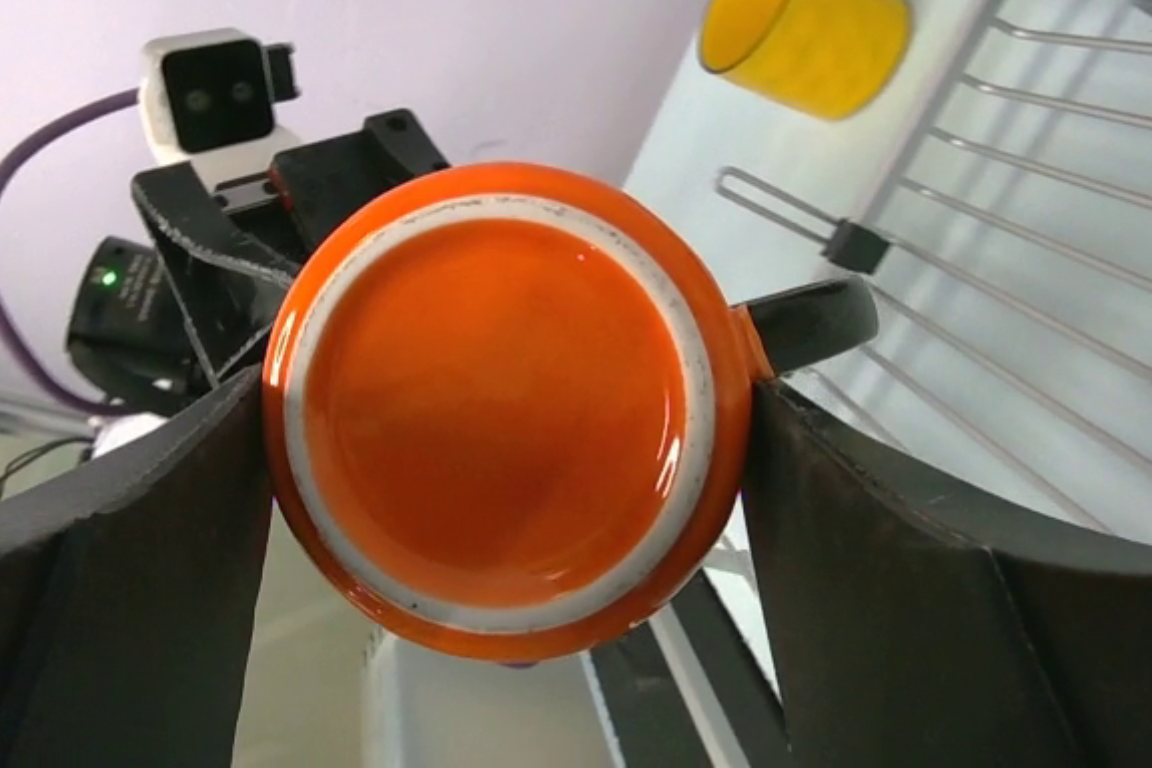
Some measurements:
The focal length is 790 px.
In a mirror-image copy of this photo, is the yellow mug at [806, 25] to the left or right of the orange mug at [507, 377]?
left
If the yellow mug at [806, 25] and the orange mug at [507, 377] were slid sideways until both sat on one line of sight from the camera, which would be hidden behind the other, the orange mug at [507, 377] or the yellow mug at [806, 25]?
the yellow mug
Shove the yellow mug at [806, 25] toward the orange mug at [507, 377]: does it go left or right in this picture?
left
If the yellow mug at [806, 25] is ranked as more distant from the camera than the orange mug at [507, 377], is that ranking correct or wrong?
correct
